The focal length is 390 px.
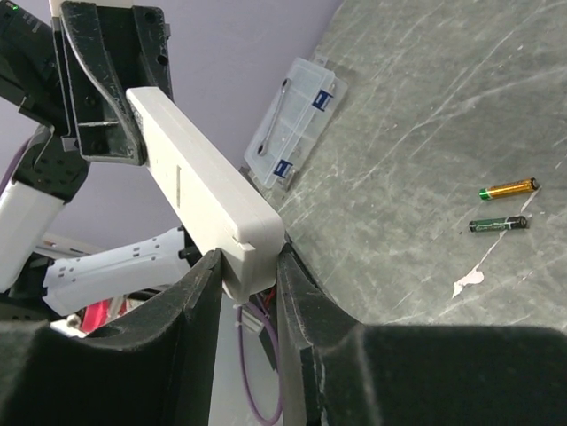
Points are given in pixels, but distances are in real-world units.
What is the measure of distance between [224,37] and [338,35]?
19.8 centimetres

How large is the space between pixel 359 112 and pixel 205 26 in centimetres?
31.8

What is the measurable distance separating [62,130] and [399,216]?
0.35 meters

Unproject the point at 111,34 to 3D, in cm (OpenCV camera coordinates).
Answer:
(-11.3, -11.7, 24.3)

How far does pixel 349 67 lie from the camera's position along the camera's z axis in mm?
595

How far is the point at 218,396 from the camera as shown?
1.987ft

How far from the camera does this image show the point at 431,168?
41.1 centimetres

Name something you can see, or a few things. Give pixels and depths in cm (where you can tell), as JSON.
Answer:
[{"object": "clear plastic box", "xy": [293, 124]}, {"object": "remote control", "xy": [199, 182], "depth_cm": 15.0}]

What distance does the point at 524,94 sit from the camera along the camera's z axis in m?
0.35

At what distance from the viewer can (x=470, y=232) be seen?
1.156 feet

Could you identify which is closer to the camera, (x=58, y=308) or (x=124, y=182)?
(x=58, y=308)

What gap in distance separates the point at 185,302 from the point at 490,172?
341 mm

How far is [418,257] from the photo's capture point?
389 mm

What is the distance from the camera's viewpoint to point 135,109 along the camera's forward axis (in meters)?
0.21

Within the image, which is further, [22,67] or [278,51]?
[278,51]

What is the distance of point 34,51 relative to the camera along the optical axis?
0.960ft

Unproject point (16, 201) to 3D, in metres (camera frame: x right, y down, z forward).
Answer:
(-0.273, -0.011, 0.375)
